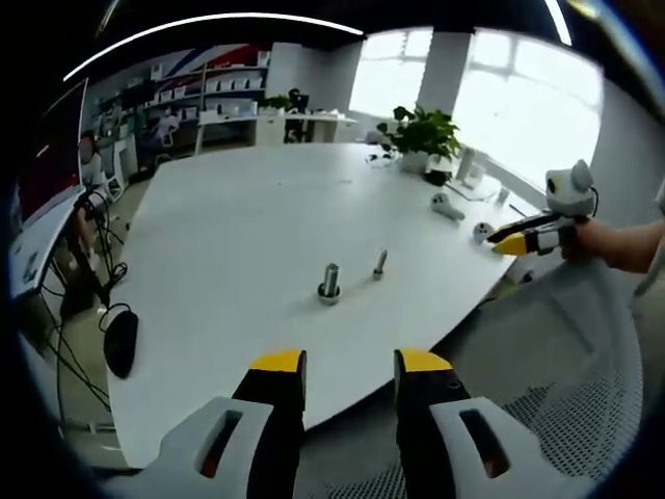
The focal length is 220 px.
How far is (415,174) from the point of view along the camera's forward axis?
3.514ft

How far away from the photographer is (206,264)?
1.196 ft

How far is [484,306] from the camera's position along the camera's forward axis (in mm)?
402

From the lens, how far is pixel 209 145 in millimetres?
3884

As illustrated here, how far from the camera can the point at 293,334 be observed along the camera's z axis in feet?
0.972

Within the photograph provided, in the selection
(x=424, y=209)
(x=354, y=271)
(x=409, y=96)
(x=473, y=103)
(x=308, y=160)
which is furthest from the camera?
(x=409, y=96)

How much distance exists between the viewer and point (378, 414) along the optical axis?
0.226m

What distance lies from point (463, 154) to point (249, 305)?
4.506ft

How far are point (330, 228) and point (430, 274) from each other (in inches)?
9.90

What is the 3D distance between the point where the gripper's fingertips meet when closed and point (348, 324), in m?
0.208

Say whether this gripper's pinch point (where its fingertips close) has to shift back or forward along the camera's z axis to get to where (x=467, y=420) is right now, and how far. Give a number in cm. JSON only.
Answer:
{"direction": "back", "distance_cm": 7.3}

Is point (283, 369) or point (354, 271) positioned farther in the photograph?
point (354, 271)

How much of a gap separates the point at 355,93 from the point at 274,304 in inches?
215.73

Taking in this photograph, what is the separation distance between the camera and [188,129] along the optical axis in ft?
12.403

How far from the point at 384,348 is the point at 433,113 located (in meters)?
1.145

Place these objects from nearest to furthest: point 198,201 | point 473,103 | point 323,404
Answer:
point 323,404, point 198,201, point 473,103

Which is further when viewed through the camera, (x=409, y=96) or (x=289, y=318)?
(x=409, y=96)

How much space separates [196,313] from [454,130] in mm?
1273

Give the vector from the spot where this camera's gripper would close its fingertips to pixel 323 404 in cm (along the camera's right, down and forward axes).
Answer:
(-2.4, 13.3, 9.9)

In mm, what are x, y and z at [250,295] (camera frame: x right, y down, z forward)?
(-155, 68, 334)

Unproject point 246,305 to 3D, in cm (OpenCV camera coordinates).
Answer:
(-15.6, 8.0, 31.7)

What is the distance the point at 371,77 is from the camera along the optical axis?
12.159 ft

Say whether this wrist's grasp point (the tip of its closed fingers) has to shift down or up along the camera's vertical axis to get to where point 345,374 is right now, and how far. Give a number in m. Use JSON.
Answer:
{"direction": "down", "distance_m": 0.108}

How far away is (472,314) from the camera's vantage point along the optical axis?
1.249 ft

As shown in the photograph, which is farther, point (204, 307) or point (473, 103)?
point (473, 103)

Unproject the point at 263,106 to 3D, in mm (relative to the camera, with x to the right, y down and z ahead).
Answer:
(-1376, -2470, 2911)

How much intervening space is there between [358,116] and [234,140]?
9.657ft
